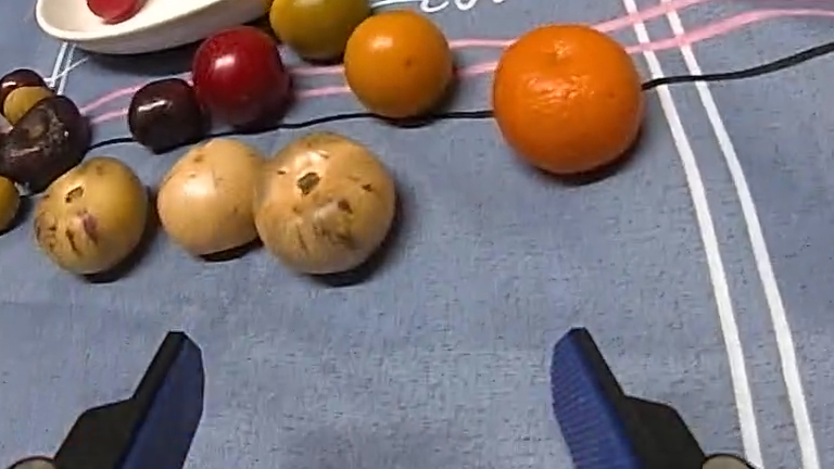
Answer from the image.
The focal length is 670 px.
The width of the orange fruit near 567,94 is 4.4 centimetres.
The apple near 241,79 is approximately 3.5 centimetres in width.
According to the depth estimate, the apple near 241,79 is 24.8 centimetres from the camera.
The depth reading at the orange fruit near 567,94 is 18.0 centimetres.
